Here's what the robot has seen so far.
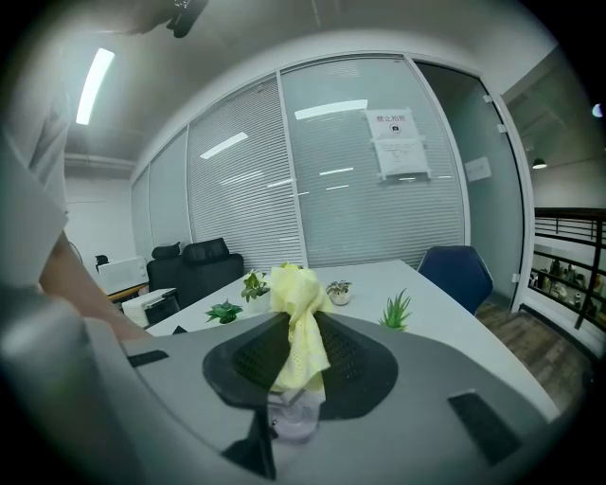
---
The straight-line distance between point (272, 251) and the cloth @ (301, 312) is 91.5 cm.
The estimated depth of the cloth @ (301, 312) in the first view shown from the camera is 10.1 cm.
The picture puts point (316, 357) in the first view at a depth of 8.7 cm.
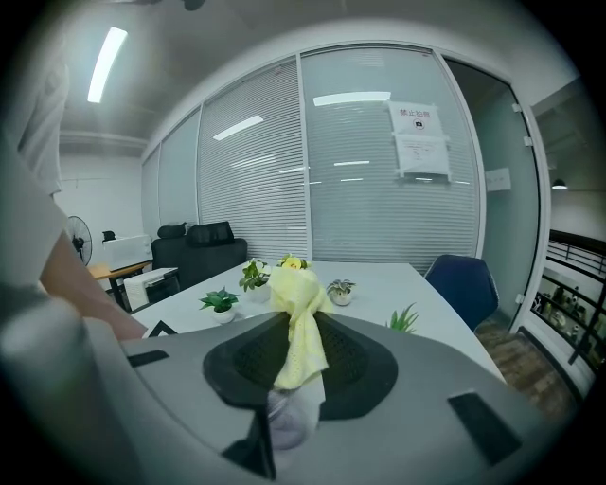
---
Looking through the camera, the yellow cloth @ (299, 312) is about 9.8 cm away.
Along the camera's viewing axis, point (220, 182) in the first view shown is 105.1 cm out.
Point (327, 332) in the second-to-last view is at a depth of 9.0 cm.
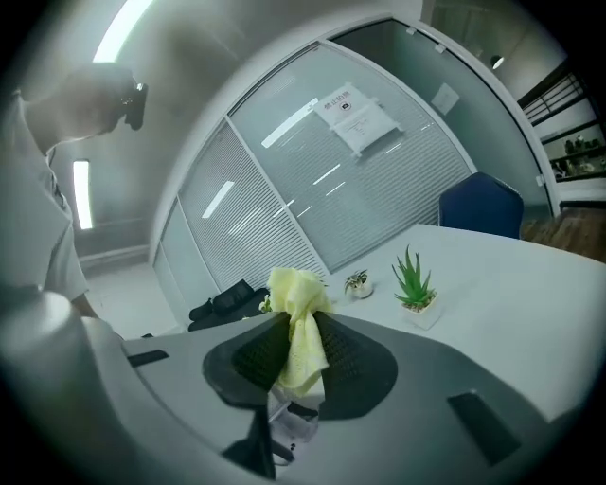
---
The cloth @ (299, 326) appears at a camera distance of 10.0 cm.
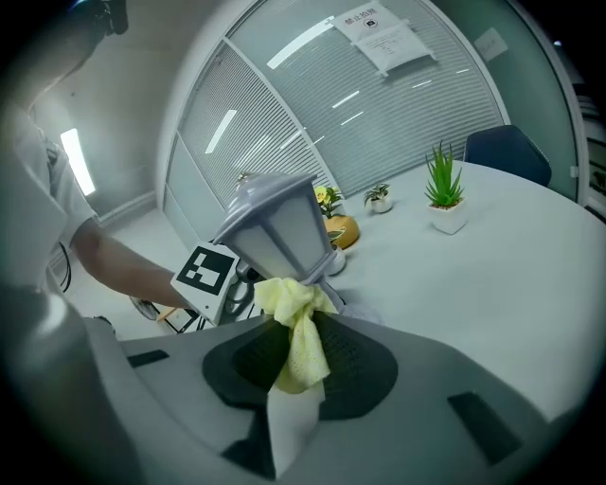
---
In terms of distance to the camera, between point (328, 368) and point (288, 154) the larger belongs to point (288, 154).
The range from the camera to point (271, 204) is 6.6 cm.
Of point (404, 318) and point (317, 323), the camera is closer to point (317, 323).
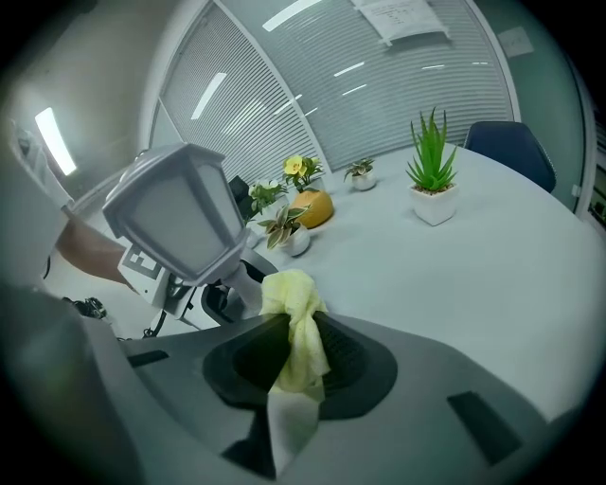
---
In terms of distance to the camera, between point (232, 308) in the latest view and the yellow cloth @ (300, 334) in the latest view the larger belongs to point (232, 308) in the latest view.
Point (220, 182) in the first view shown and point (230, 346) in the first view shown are 129.9 cm apart.
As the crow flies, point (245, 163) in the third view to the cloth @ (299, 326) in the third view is 121.2 cm.
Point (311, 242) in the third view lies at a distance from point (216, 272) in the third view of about 105.8 cm.
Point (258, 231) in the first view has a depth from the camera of 100.2 cm.
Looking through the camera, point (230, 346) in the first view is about 5.4 cm away.
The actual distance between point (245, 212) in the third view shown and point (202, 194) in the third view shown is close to 65.2 cm.
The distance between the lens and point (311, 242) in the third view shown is 90.9 cm.
